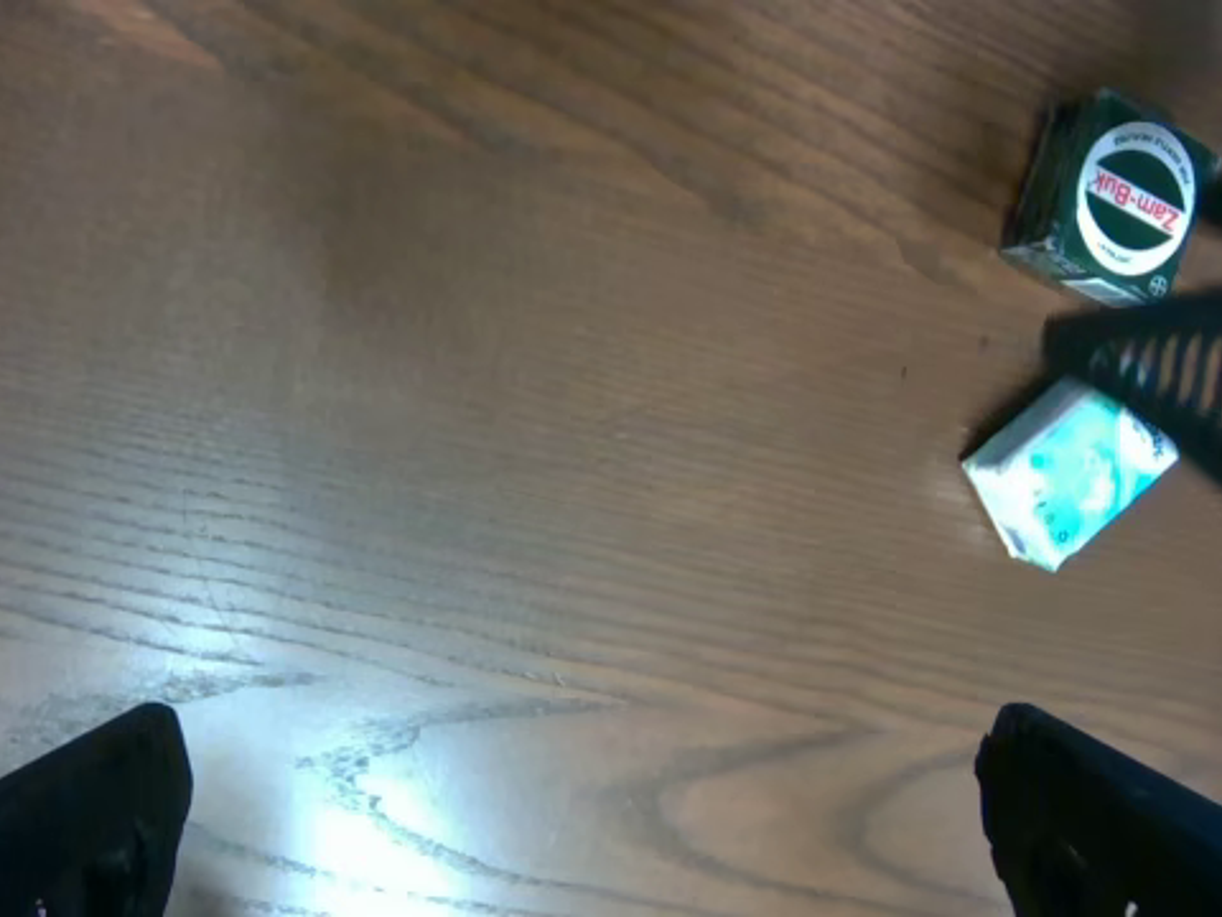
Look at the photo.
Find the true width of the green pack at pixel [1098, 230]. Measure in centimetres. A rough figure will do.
Best guess: 7 cm.

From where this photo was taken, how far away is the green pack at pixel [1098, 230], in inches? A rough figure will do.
The camera is 12 in from the green pack at pixel [1098, 230].

